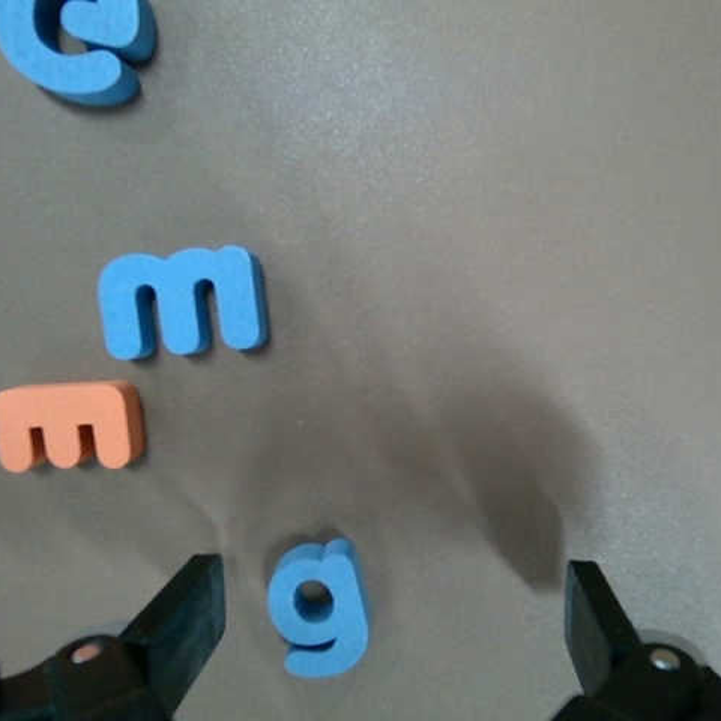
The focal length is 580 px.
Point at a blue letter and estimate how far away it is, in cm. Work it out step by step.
Pixel: (326, 634)
Endpoints: (305, 544), (331, 675)
Size in the image = sqrt((331 - 305)**2 + (675 - 544)**2) = 134 px
Physical size ~ 3.4 cm
Depth = focal length * physical size / size in the image = 580 * 3.4 / 134 = 14.7 cm
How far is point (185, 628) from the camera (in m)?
0.127
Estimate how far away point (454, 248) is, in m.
0.143
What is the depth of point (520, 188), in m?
0.141
